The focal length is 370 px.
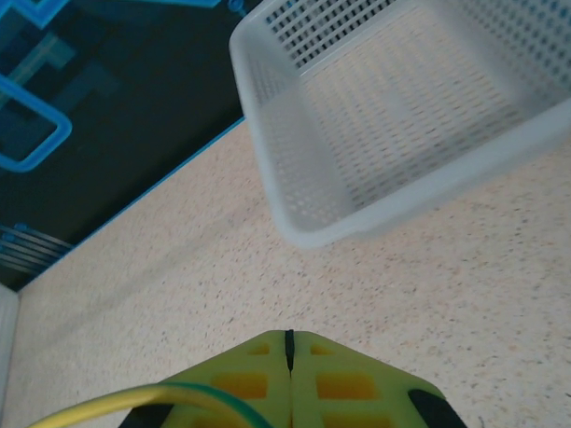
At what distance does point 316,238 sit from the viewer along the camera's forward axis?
0.27 m

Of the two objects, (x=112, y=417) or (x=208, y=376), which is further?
(x=112, y=417)

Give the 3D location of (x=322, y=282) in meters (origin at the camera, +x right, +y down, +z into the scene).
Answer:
(0.037, 0.069, 0.369)

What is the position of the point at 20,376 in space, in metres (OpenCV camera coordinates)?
(-0.434, 0.266, 0.591)

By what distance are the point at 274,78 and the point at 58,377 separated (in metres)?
0.53

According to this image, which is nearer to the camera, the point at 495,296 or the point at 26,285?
the point at 495,296

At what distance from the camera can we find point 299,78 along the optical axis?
50.2 cm

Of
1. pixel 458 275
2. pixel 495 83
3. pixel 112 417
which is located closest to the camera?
pixel 458 275

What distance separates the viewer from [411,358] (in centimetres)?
29.6

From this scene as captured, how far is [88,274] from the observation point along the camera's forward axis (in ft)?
1.99

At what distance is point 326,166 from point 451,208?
142mm

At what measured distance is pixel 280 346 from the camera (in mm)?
80

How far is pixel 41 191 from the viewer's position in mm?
584

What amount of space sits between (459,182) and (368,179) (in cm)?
15.2

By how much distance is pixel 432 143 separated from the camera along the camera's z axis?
0.36 metres

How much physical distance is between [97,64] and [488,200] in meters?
0.48

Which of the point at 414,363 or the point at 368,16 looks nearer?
the point at 414,363

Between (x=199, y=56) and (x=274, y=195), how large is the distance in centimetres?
28.8

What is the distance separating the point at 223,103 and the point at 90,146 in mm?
211

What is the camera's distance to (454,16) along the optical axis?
1.305 ft

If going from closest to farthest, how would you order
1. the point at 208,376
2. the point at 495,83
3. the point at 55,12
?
the point at 208,376 < the point at 495,83 < the point at 55,12

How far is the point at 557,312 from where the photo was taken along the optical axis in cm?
25.8

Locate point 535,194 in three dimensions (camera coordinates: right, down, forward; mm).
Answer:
(205, -16, 297)
